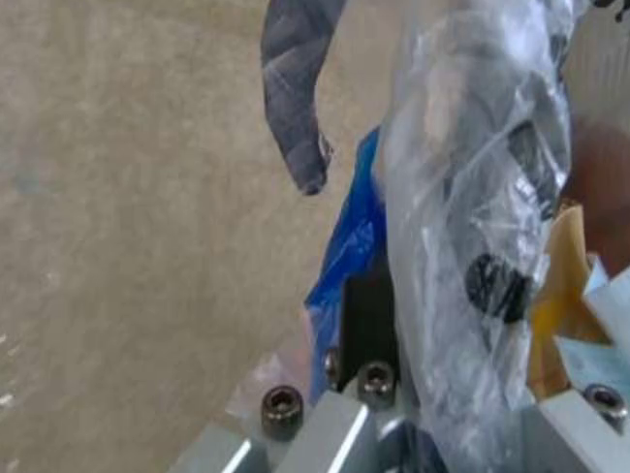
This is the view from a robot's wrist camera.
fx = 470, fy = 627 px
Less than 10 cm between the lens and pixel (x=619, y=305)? Nope.
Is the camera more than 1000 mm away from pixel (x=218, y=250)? Nope.
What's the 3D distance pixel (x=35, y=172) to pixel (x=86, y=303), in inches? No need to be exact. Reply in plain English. Going straight from pixel (x=35, y=172) to pixel (x=86, y=303) covers 5 in.
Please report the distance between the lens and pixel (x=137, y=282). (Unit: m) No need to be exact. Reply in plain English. Looking through the camera, pixel (x=137, y=282) is about 0.48 m away.
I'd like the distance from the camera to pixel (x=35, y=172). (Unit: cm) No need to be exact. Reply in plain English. The distance from the camera to pixel (x=35, y=172) is 50 cm.
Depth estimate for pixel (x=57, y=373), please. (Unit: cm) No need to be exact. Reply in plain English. Looking through the camera, pixel (x=57, y=373) is about 43 cm away.
